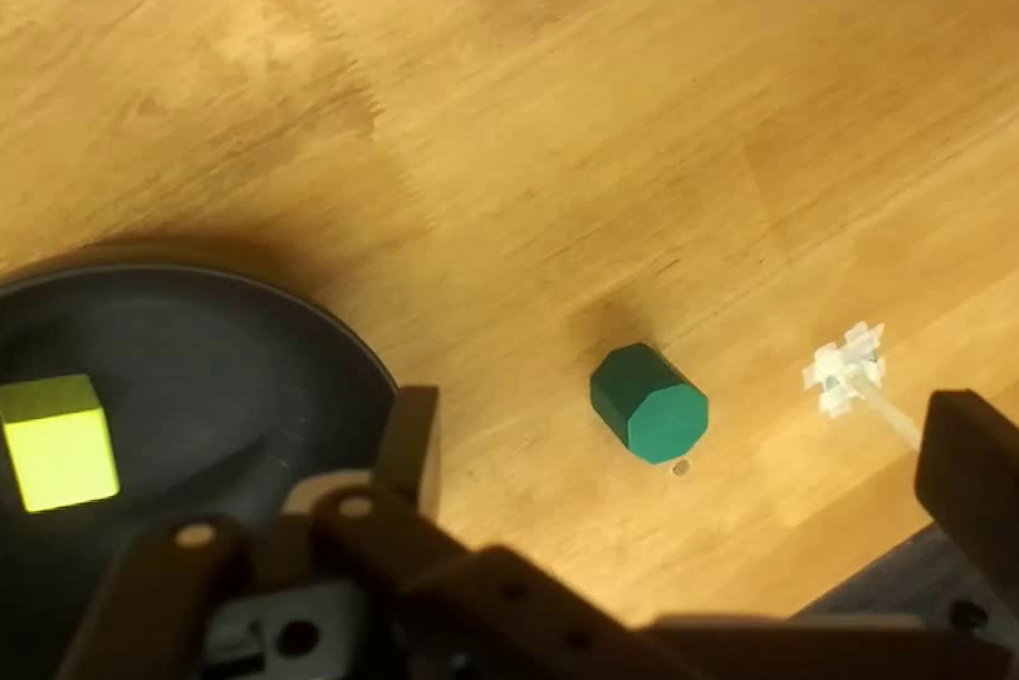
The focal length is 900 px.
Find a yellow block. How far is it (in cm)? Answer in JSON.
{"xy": [64, 450], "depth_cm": 28.9}
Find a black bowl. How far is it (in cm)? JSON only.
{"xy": [199, 359], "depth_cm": 32.4}
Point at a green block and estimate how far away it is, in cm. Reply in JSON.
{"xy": [653, 408], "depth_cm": 36.6}
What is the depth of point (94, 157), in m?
0.29
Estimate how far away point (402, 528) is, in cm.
11.1
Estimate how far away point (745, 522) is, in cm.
47.7
